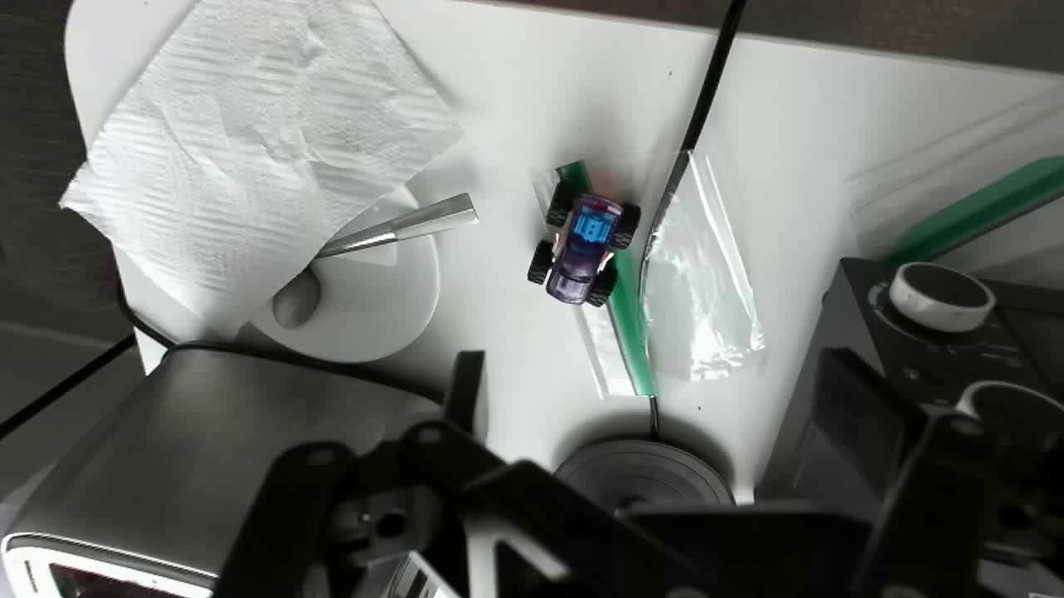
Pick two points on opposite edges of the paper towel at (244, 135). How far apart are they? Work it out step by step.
True size ~ 15.5 cm
Edges: (165, 44), (332, 236)
Size in the image = sqrt((332 - 165)**2 + (236 - 44)**2) = 254 px
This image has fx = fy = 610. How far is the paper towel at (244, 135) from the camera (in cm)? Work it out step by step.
Depth = focal length * true size / size in the image = 610 * 15.5 / 254 = 37.2 cm
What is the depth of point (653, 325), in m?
0.40
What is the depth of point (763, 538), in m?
0.09
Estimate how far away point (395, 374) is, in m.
0.46
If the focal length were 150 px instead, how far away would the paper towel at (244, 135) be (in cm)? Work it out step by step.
Depth = focal length * true size / size in the image = 150 * 15.5 / 254 = 9.2 cm
